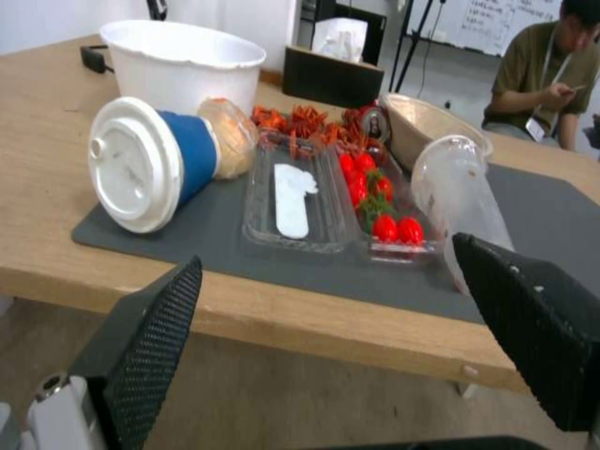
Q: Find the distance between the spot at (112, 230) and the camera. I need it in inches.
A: Looks like 10.5 in.
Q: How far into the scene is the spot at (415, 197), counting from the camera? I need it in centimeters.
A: Around 36.6 cm.
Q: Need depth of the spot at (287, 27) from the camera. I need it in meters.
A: 0.698 m.
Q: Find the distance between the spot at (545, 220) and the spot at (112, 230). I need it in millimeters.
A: Close to 558 mm.
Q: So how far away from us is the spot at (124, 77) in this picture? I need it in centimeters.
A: Its depth is about 37.3 cm.
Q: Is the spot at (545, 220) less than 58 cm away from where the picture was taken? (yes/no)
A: Yes.
